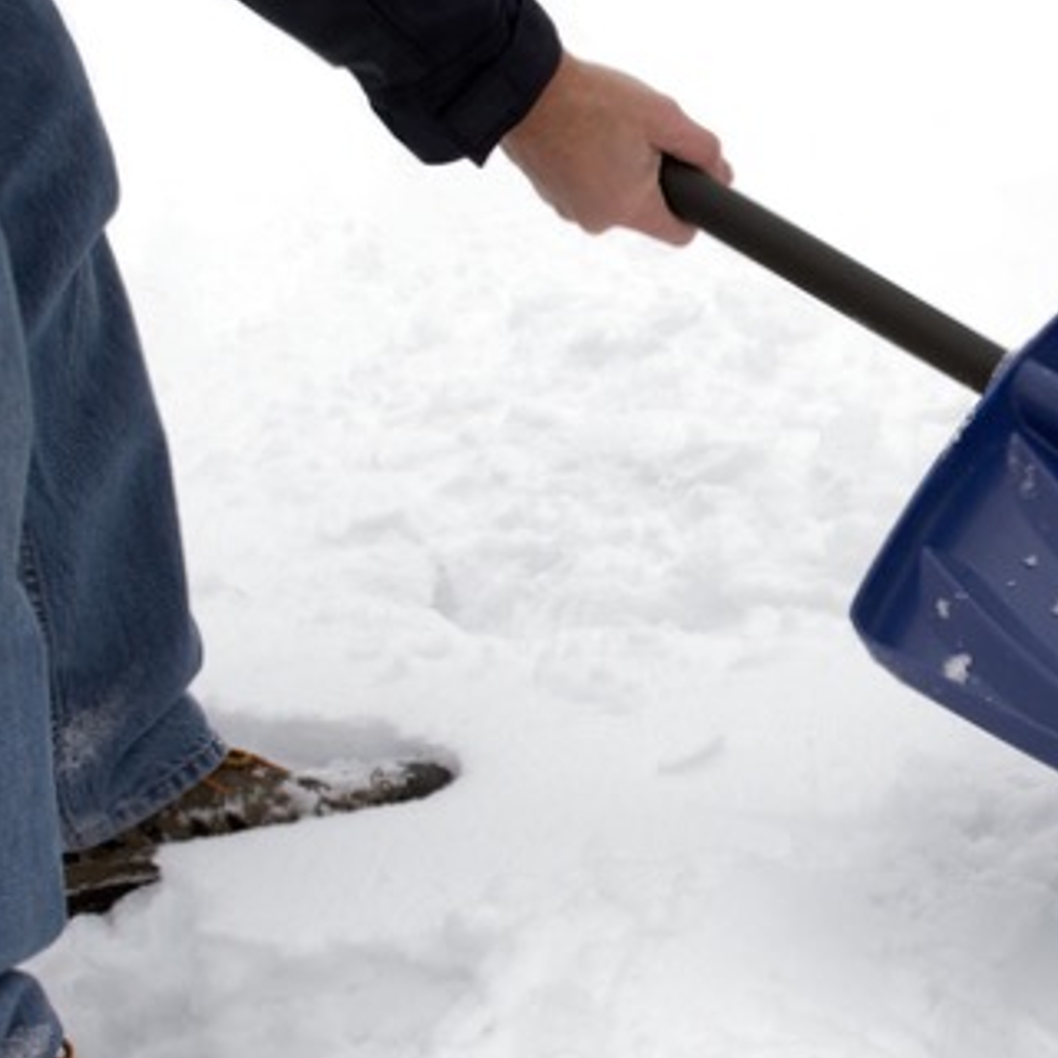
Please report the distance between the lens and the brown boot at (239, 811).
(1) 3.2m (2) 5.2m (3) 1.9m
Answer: (3)
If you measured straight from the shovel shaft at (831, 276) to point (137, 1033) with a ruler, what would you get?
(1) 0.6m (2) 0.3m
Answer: (1)
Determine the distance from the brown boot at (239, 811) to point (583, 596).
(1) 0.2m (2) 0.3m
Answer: (2)
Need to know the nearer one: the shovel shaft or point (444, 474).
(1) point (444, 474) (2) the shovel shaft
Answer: (2)
